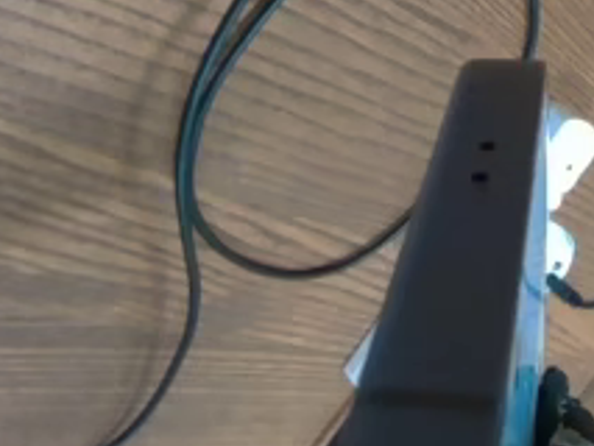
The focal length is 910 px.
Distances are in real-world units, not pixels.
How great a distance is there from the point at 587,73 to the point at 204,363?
268 mm

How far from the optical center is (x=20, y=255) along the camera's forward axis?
0.364m

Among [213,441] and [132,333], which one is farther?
[213,441]

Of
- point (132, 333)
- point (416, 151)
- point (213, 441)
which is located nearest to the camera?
point (132, 333)

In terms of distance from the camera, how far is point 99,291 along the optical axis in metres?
0.399

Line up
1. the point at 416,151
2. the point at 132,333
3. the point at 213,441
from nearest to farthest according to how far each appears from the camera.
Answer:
the point at 132,333
the point at 416,151
the point at 213,441

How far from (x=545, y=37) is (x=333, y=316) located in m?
0.193

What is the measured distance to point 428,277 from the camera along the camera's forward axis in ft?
0.278

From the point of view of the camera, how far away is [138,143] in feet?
1.182

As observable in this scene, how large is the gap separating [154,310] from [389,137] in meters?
0.134

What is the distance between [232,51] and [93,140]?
0.060m

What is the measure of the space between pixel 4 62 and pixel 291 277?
20.1 centimetres

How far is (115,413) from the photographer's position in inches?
18.03

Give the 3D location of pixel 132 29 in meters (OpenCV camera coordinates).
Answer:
(-0.056, -0.068, 0.326)

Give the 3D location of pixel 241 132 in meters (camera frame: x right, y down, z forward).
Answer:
(-0.022, -0.038, 0.387)

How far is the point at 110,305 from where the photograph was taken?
0.409 metres

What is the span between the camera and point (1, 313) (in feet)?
1.237

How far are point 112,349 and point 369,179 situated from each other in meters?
0.141

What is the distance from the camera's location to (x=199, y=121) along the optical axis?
14.33 inches

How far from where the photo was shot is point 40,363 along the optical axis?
40.7 centimetres

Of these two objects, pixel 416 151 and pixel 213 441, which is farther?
pixel 213 441

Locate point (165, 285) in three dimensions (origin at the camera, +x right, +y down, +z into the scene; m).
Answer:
(-0.055, 0.026, 0.421)
